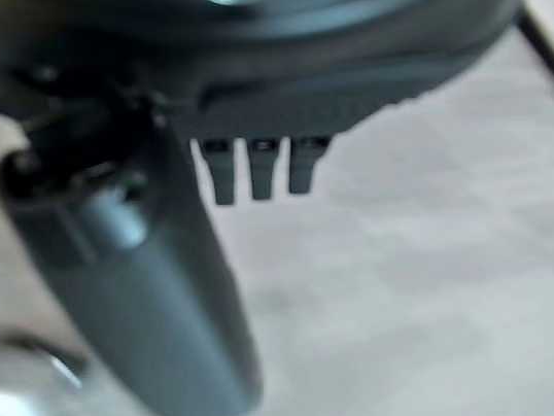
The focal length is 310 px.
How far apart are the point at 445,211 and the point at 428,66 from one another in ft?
2.589

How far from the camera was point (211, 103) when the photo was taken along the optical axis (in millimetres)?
65

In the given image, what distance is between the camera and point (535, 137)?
896 mm

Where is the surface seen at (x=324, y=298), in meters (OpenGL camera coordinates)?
(0.096, -0.181, -0.631)

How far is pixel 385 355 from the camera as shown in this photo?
614 mm

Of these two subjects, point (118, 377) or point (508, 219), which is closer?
point (118, 377)

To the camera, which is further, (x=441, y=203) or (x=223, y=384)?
(x=441, y=203)

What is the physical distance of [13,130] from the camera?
642 mm

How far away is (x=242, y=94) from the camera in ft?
0.207

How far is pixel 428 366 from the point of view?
0.622 meters

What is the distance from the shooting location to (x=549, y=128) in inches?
36.17

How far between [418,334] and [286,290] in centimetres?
28.0

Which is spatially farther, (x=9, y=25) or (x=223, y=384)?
(x=223, y=384)

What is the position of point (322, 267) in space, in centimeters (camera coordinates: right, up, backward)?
(9.5, -12.4, -65.4)

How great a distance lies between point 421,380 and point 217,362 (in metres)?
0.671

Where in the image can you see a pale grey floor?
(428,301)

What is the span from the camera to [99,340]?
65 mm

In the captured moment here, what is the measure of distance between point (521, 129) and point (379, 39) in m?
1.090
